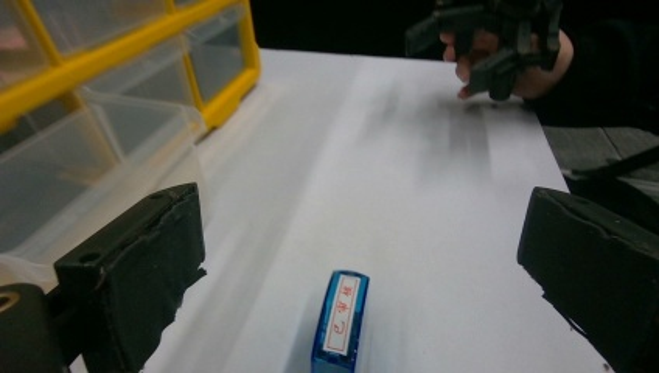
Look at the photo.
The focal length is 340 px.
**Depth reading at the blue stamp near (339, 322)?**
5.7 inches

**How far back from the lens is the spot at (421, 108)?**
16.2 inches

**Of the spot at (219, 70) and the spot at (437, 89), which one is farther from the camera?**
the spot at (437, 89)

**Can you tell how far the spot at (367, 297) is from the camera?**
8.7 inches

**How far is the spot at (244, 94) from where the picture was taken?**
17.5 inches

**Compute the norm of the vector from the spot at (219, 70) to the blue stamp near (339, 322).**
12.9 inches

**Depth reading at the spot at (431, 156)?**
13.2 inches

